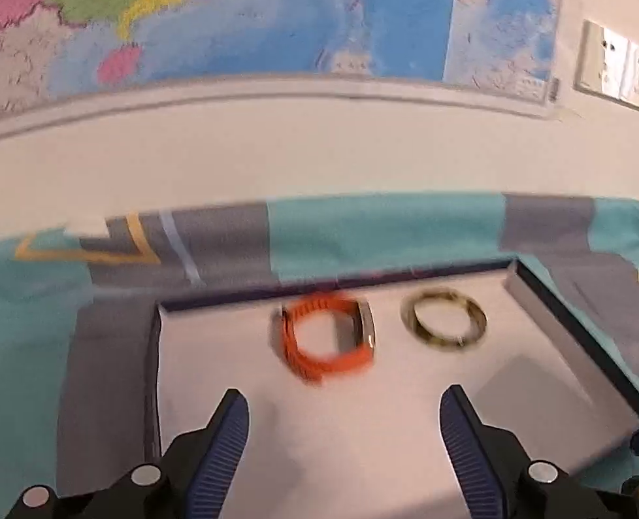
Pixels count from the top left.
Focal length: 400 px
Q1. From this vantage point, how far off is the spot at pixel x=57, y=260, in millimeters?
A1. Roughly 303 mm from the viewpoint.

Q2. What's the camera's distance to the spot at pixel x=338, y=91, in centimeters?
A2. 31.8 cm from the camera.

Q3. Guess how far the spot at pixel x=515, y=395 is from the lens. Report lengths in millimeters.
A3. About 236 mm.

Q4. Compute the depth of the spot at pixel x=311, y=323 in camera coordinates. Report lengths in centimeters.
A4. The spot at pixel x=311, y=323 sits about 28.4 cm away.

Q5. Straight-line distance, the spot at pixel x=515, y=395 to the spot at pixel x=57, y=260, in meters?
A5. 0.383 m or so.

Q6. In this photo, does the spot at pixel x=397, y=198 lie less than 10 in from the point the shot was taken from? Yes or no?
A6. No

